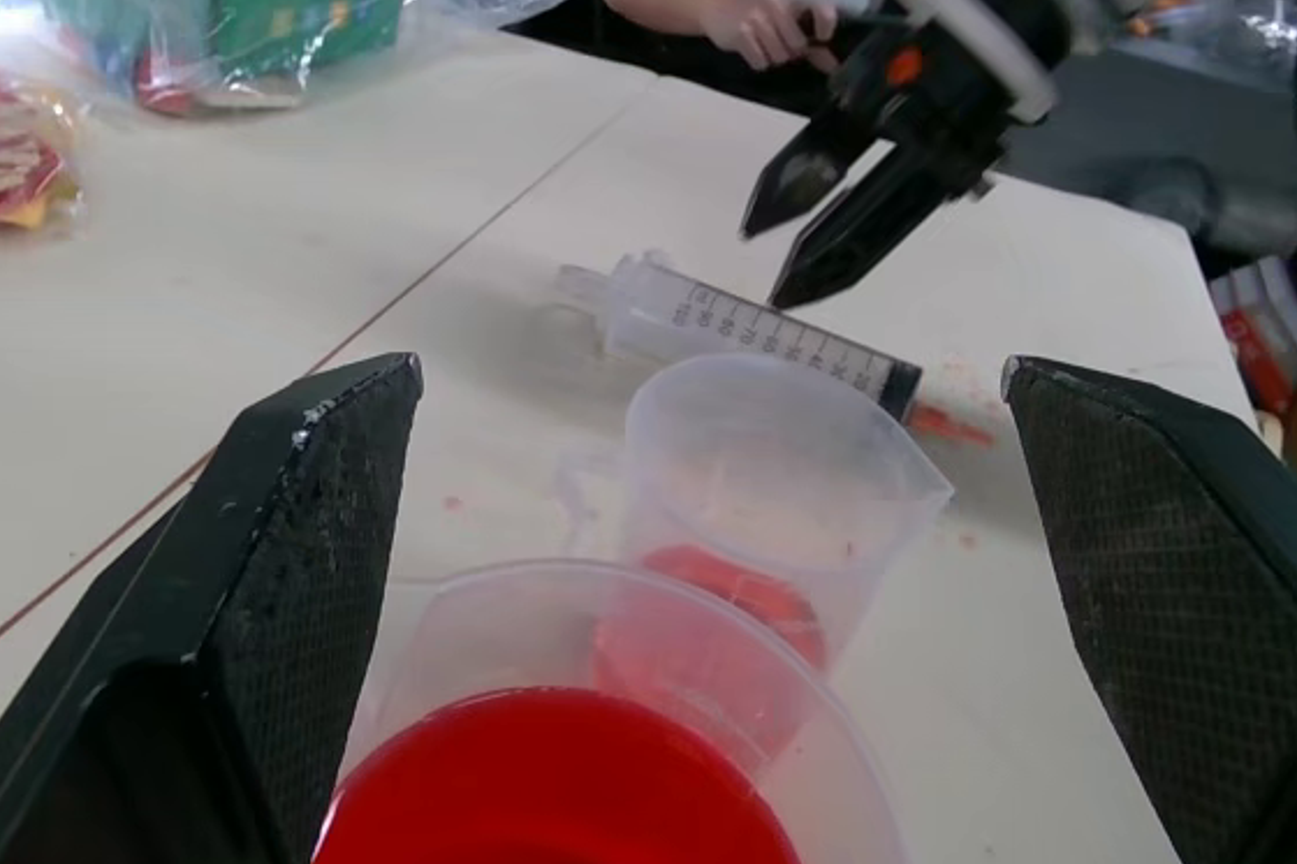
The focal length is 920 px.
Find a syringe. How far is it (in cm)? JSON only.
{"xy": [663, 316], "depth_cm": 37.5}
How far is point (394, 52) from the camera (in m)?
0.631
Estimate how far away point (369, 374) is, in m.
0.089
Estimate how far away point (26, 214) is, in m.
0.388
